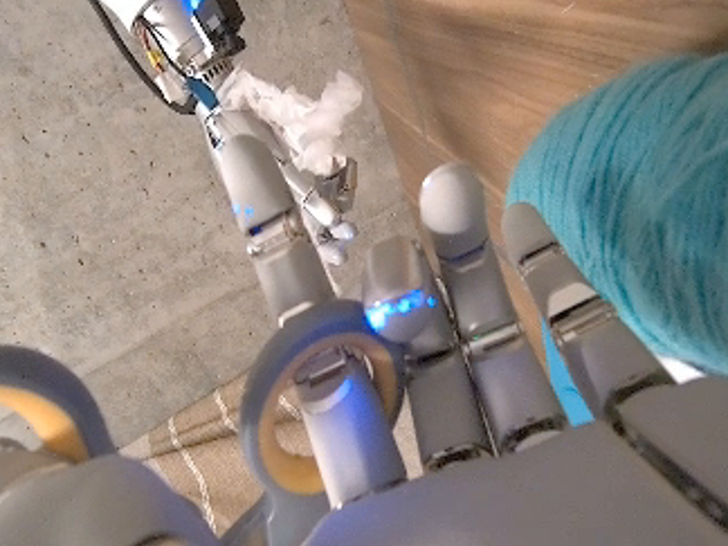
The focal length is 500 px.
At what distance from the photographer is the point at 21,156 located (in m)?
0.78

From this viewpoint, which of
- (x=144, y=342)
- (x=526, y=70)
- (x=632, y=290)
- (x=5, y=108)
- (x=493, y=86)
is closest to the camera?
(x=632, y=290)

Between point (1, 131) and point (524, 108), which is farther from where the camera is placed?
point (1, 131)

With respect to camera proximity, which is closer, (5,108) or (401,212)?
(5,108)

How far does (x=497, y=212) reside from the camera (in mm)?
550

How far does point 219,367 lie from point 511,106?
79.8cm

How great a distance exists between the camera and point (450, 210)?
109 millimetres

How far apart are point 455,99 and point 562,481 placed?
510 mm

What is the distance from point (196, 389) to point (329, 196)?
745 millimetres

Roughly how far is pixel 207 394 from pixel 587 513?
1065 mm

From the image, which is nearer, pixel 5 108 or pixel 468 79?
pixel 468 79

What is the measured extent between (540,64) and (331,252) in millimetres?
208

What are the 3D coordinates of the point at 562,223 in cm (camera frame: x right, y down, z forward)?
(8.1, -1.8, 20.2)

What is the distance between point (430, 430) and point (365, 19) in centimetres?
72.4

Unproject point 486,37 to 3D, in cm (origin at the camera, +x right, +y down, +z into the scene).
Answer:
(9.9, -17.1, 41.9)

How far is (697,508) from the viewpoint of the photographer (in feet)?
0.18

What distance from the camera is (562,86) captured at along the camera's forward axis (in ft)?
1.13

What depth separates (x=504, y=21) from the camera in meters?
0.38

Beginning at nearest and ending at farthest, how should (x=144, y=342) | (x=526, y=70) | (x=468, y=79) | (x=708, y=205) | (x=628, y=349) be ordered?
1. (x=628, y=349)
2. (x=708, y=205)
3. (x=526, y=70)
4. (x=468, y=79)
5. (x=144, y=342)

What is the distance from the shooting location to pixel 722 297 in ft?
0.42

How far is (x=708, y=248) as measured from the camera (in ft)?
0.43

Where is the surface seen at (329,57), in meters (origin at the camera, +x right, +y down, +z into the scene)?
(-0.053, -0.310, 0.839)

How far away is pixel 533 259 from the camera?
12.9 centimetres
